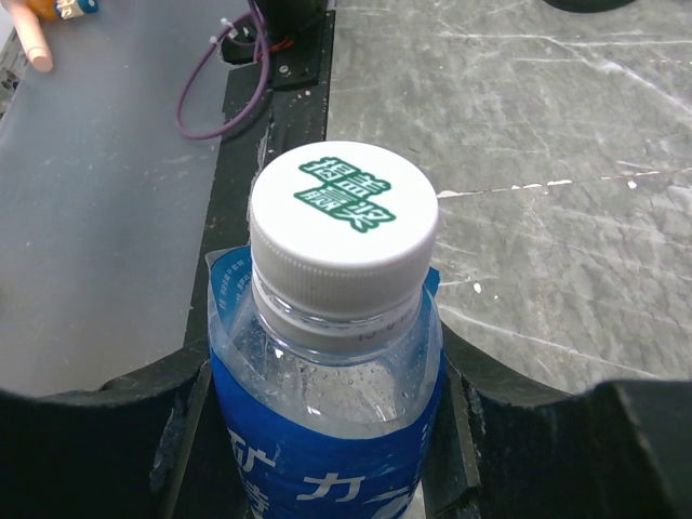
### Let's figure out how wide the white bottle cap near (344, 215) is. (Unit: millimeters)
The white bottle cap near (344, 215): about 27 mm.

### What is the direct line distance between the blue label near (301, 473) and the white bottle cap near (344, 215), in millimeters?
They're about 50 mm apart.

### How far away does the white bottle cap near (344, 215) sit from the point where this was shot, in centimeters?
6.0 cm or so.

